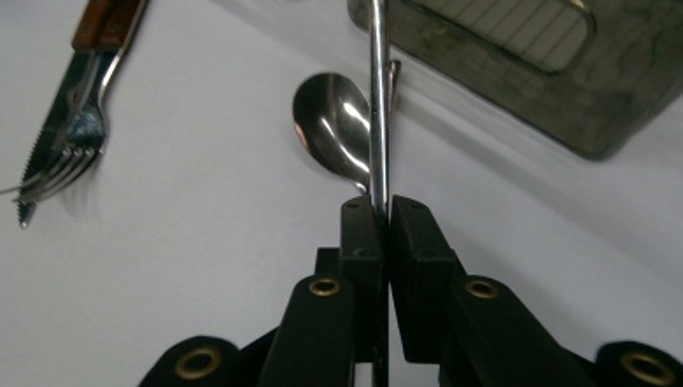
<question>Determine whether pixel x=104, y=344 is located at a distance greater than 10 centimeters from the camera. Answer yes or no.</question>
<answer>Yes.</answer>
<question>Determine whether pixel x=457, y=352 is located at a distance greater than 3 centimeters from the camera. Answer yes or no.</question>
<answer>Yes.</answer>
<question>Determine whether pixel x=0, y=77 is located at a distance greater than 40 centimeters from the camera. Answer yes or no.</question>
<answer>No.</answer>
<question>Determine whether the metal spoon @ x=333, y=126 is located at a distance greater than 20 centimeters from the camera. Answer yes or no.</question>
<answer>No.</answer>
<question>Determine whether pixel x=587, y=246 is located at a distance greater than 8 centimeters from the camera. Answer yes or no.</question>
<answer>Yes.</answer>
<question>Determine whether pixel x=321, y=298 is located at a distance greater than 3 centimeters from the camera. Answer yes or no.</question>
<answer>Yes.</answer>
